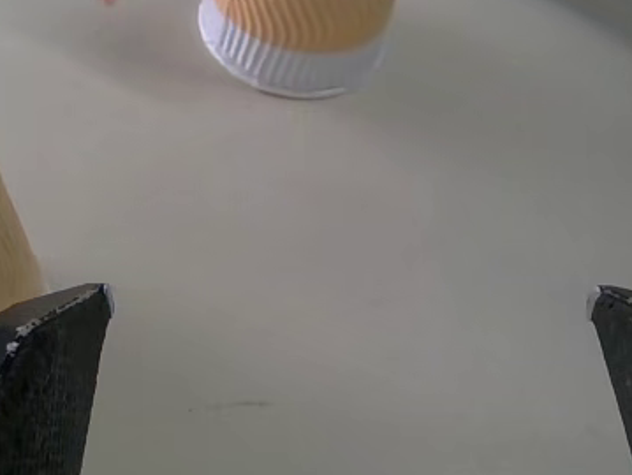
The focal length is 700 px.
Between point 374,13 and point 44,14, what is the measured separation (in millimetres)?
116

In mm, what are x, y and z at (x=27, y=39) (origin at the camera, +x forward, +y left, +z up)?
(236, 100, 68)

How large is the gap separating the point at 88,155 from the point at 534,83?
0.179m

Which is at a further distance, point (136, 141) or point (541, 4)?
point (541, 4)

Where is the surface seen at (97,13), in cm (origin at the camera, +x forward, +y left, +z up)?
(25.0, 7.9, 8.2)

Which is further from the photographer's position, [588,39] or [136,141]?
[588,39]

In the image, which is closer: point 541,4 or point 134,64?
point 134,64

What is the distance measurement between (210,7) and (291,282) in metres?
0.106

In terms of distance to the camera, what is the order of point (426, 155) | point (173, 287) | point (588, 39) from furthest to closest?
1. point (588, 39)
2. point (426, 155)
3. point (173, 287)

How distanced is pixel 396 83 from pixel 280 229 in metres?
0.085

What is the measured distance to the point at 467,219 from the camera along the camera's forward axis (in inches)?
9.44

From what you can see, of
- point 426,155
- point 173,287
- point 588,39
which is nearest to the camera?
point 173,287

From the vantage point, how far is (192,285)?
7.92 inches

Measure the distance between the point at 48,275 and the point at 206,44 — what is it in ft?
0.358

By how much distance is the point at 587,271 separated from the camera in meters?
0.240

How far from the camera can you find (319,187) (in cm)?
23.3

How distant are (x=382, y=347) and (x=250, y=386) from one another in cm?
4.2

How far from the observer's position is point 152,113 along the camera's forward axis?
23.2 centimetres

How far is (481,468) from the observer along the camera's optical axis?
0.633 ft

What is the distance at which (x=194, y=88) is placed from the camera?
0.242m

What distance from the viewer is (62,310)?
0.281ft

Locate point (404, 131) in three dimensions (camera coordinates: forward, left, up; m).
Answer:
(0.256, -0.032, 0.039)

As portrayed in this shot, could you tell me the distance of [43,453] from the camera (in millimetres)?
73
